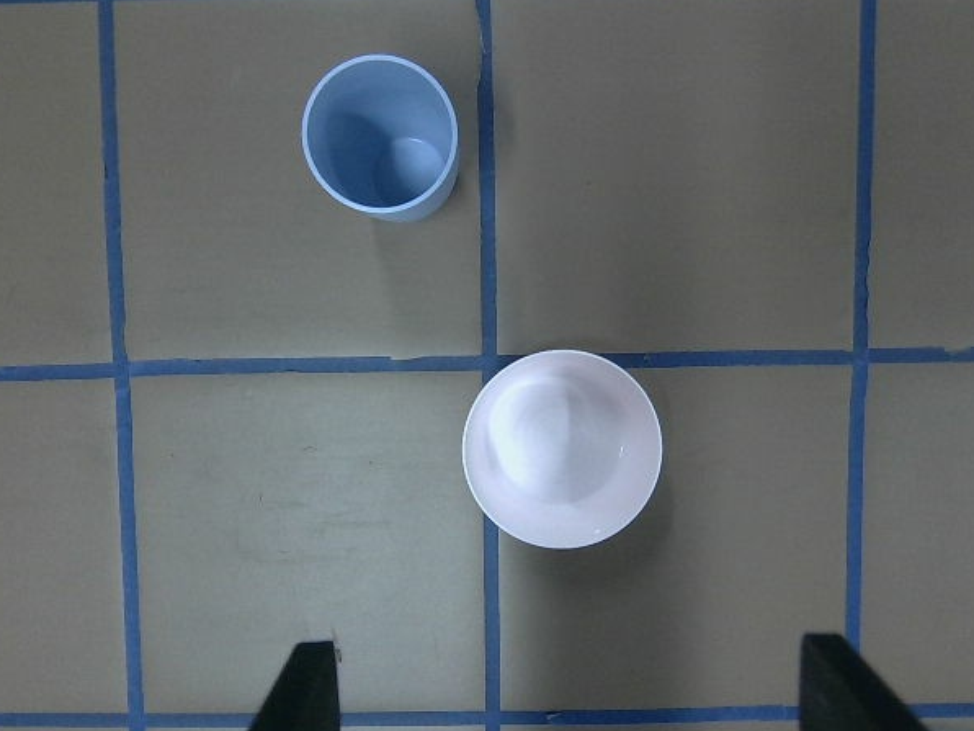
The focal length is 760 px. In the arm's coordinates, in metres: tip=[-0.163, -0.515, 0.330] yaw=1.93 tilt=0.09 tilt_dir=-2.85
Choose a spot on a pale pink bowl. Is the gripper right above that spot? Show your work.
Pale pink bowl: pixel (561, 450)
Where the gripper would land: (525, 458)
Error right in the picture: about 0.024 m
Error up in the picture: about 0.004 m
Picture right, in the arm's axes = (cos(yaw), sin(yaw)) = (cos(1.93), sin(1.93)) = (-0.352, 0.936)
Picture up, in the arm's axes = (-sin(yaw), cos(yaw)) = (-0.936, -0.352)
Move = error right * picture right + error up * picture up = 0.024 * (-0.352, 0.936) + 0.004 * (-0.936, -0.352) = (-0.012, 0.021) m
Target = tip + move = (-0.163, -0.515) + (-0.012, 0.021) = (-0.175, -0.494) m
Distance to move = sqrt((-0.012)^2 + 0.021^2) = 0.024 m
Lined up (within 0.02 m)? 0.024 >= 0.02, so no
